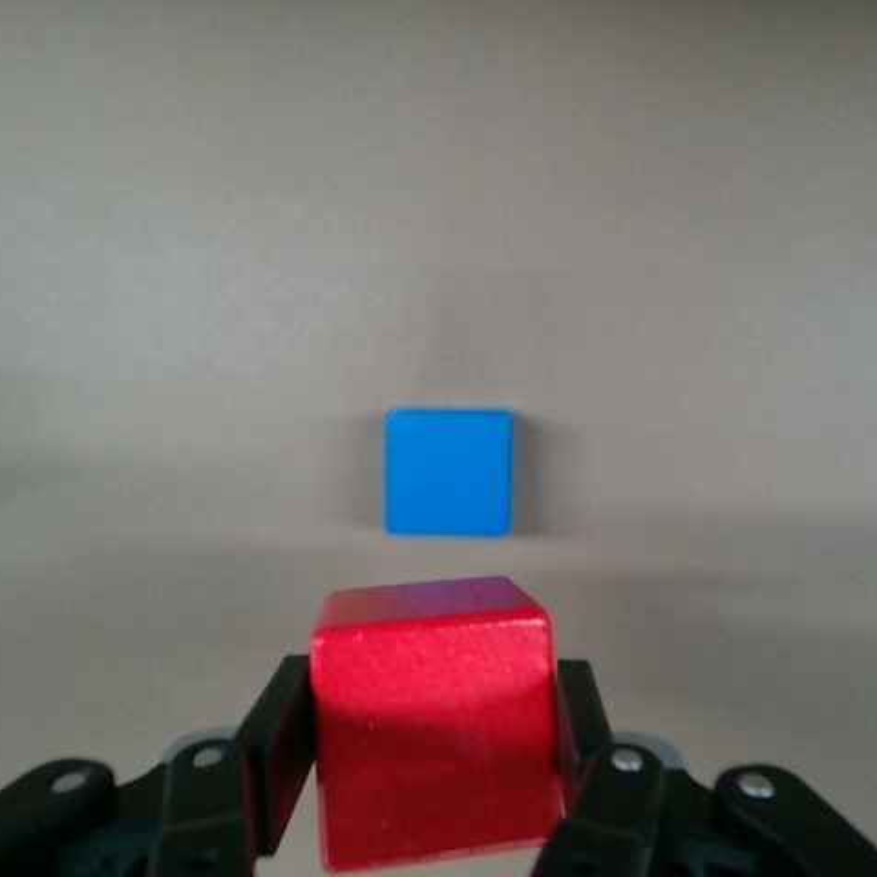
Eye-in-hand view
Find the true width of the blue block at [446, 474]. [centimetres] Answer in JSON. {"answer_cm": 5}
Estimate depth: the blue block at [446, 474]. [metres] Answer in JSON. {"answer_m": 0.26}
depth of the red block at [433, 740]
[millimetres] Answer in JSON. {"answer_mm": 147}
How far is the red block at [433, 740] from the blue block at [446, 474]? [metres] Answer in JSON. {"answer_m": 0.12}
